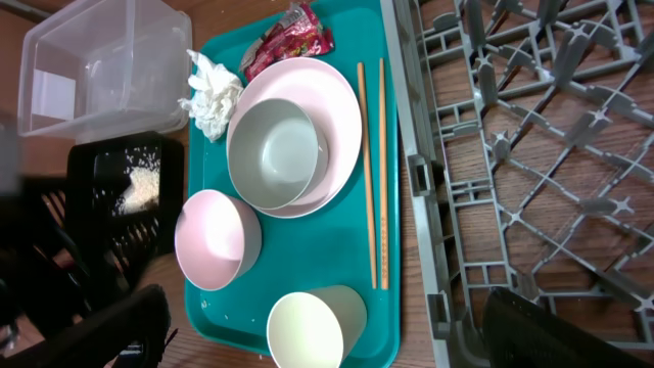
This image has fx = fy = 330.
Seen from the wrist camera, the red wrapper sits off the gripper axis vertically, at 2.6 inches up.
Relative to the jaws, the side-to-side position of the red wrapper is 1.2 inches left.
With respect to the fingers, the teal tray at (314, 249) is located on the left.
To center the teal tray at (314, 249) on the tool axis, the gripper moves 0.5 inches left and 6.1 inches down.
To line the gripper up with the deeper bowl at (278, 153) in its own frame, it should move 2.3 inches left and 2.5 inches down.
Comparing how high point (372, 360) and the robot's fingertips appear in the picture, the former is lower.
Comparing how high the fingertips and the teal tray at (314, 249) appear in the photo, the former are lower.
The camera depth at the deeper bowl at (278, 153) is 15.8 inches.
